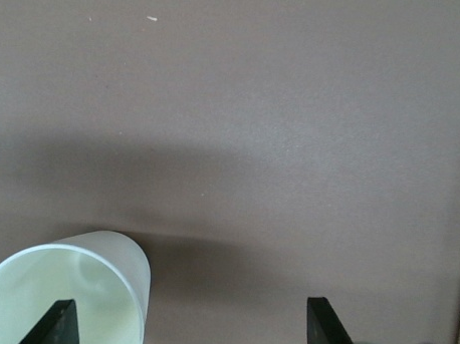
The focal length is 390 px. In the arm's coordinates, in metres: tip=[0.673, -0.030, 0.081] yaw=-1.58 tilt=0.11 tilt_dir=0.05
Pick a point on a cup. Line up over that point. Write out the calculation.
Cup: at (15, 305)
Going straight down, the gripper lands at: (199, 254)
Error right in the image ≈ -0.092 m
Error up in the image ≈ -0.012 m
Image right, in the arm's axes = (cos(yaw), sin(yaw)) = (cos(-1.58), sin(-1.58)) = (-0.009, -1.000)
Image up, in the arm's axes = (-sin(yaw), cos(yaw)) = (1.000, -0.009)
Move = error right * image right + error up * image up = -0.092 * (-0.009, -1.000) + (-0.012) * (1.000, -0.009) = (-0.011, 0.092) m
Goal = tip + move = (0.673, -0.030) + (-0.011, 0.092) = (0.662, 0.062) m
Distance to move = sqrt((-0.011)^2 + 0.092^2) = 0.093 m
Lined up before moving (within 0.02 m)? 0.093 >= 0.02, so no
